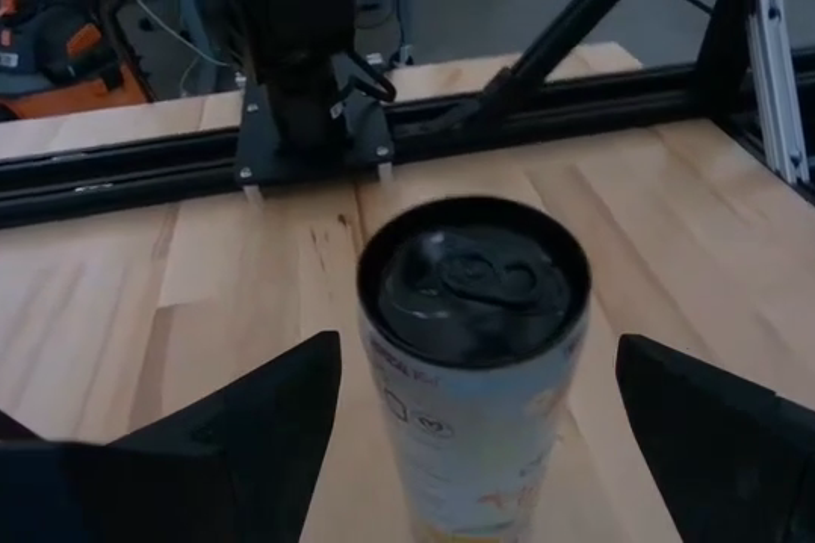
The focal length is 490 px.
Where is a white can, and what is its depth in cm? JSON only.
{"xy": [472, 413], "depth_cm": 10.9}
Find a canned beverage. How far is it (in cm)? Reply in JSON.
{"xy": [472, 269], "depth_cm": 11.5}
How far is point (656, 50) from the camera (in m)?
2.531
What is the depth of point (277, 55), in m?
0.325
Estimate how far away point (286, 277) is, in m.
0.330
